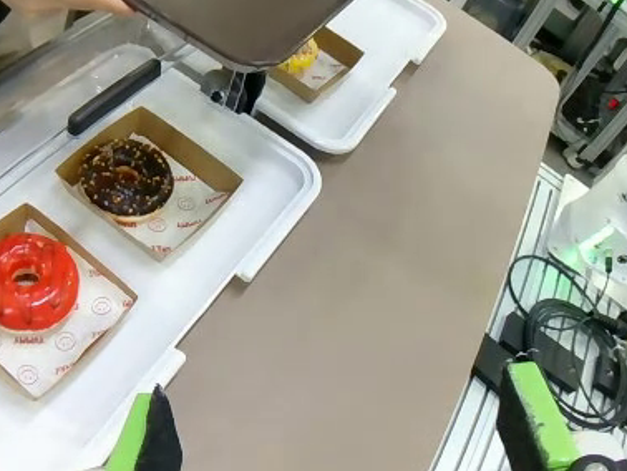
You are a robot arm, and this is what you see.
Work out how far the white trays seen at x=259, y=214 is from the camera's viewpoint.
~619 millimetres
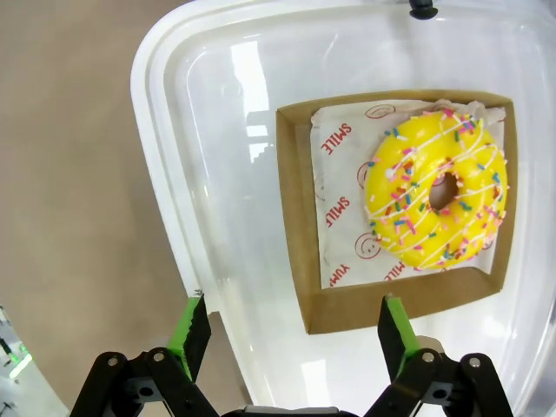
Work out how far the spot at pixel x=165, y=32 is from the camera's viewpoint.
~139 millimetres
